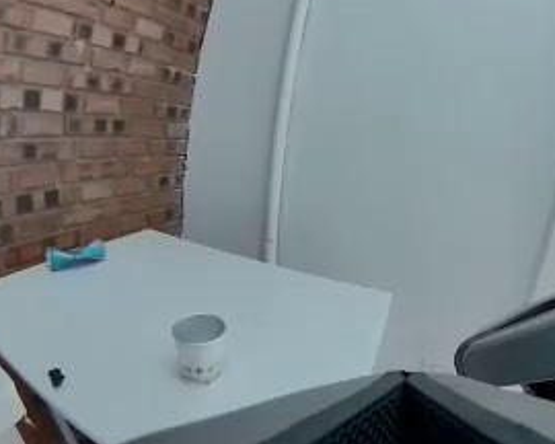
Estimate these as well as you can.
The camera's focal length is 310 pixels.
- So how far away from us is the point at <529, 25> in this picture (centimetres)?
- 59.2 cm
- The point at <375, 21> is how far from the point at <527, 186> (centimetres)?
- 68.1 cm
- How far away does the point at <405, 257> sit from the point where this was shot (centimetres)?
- 89.3 cm
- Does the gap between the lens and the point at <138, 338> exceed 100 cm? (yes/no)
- no
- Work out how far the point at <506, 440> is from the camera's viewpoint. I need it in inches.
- 1.9 in
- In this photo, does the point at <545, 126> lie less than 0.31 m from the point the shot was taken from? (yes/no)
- no
